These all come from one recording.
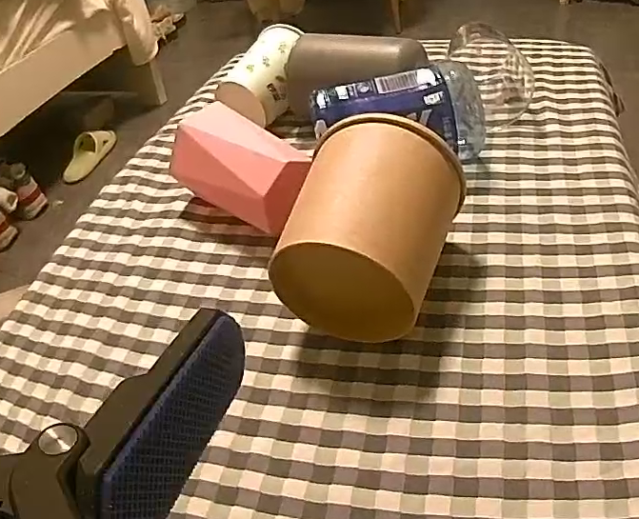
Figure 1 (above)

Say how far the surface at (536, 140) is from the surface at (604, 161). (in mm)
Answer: 56
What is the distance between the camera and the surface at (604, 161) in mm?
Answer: 368
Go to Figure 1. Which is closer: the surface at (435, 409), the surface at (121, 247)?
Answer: surface at (435, 409)
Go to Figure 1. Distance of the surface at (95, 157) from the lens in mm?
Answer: 1618
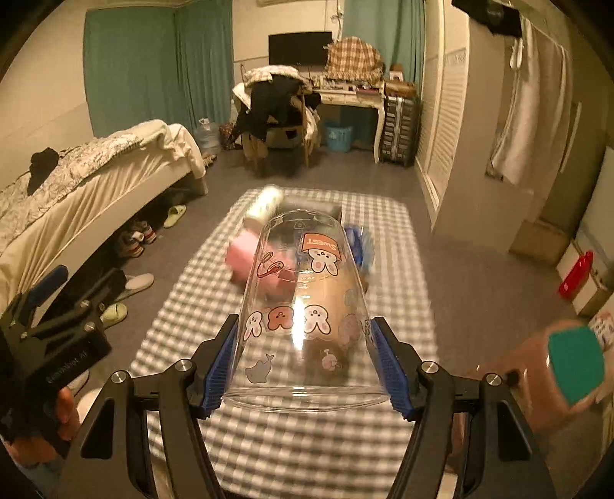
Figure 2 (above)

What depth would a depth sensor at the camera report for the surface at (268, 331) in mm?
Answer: 85
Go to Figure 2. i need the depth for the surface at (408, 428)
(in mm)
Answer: 190
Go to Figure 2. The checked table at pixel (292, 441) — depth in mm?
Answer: 189
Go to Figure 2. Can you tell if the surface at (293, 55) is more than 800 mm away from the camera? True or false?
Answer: True
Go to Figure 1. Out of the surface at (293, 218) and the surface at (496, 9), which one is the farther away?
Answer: surface at (496, 9)
